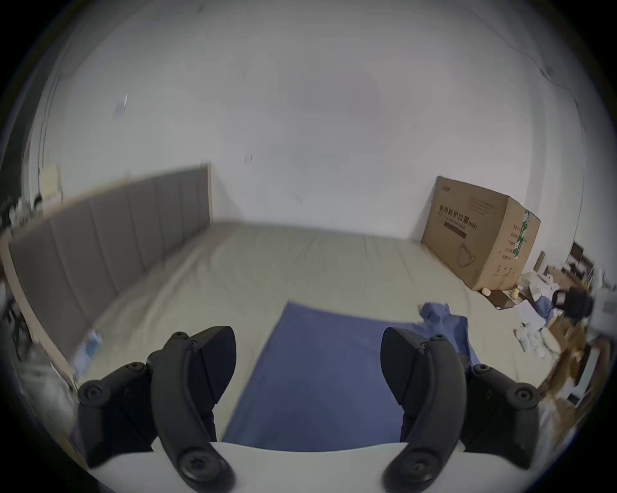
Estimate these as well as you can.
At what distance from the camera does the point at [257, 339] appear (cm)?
40.3 centimeters

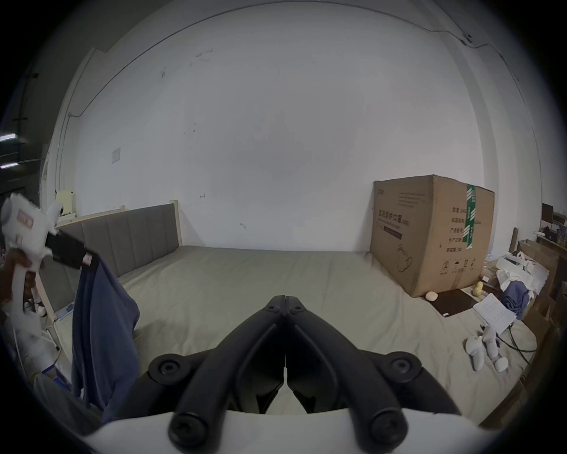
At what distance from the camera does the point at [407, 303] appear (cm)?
49.7 centimeters

